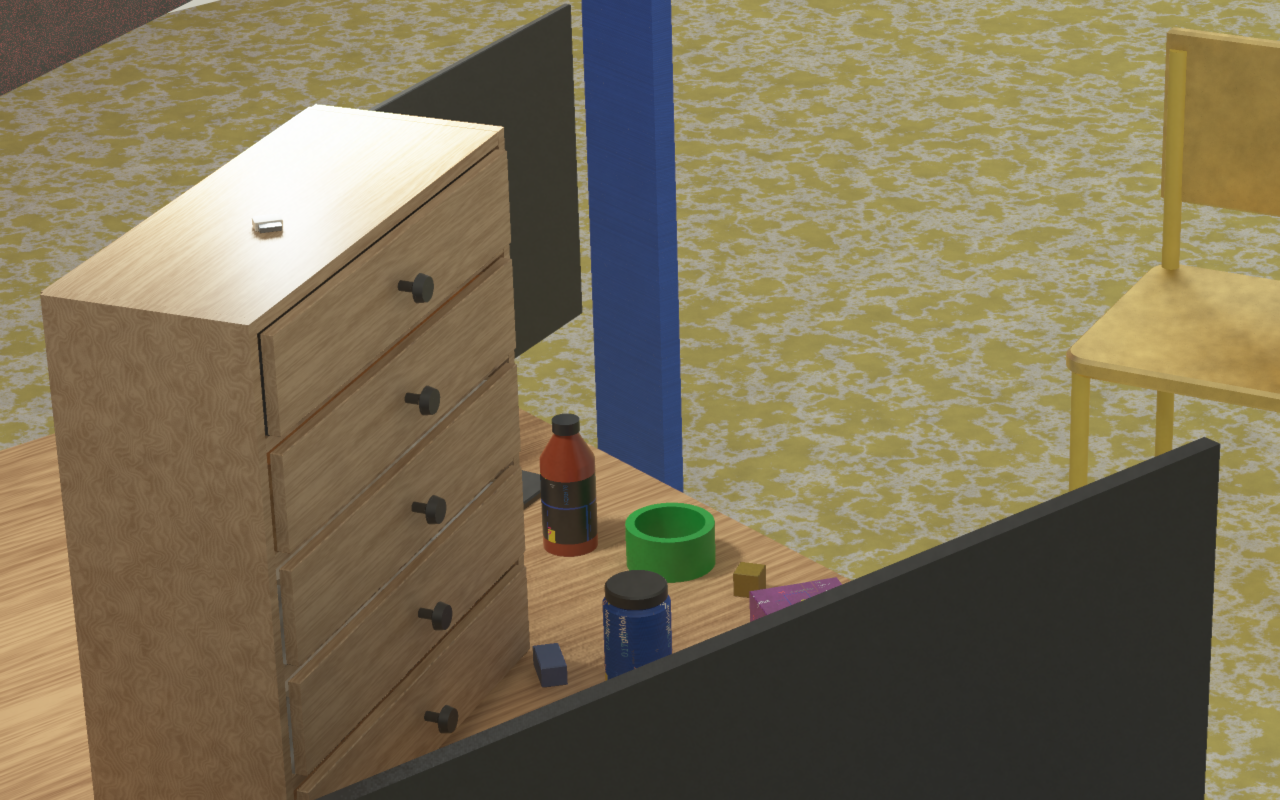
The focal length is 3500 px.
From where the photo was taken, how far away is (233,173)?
3.248m

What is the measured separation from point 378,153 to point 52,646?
2.261ft

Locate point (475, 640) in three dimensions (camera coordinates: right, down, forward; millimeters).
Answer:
(-161, 235, 3418)

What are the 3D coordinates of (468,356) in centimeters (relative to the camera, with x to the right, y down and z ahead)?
(-16.2, -4.1, 331.0)

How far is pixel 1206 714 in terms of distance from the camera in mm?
3325

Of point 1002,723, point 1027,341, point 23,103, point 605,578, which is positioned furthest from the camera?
point 23,103

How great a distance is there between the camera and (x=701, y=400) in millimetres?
6227

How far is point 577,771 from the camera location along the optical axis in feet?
9.243

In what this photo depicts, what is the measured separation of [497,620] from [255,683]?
44.1 centimetres

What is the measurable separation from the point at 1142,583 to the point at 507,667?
2.205 feet

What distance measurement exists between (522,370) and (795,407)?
526 millimetres

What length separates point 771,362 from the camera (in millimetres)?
6370

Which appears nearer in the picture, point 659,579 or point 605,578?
point 659,579

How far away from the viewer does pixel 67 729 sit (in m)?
3.455

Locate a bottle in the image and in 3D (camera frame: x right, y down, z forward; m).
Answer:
(568,491), at (-0.076, 0.098, 3.734)

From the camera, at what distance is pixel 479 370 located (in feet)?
10.952

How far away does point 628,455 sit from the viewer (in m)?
5.432

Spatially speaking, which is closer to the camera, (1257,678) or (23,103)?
(1257,678)
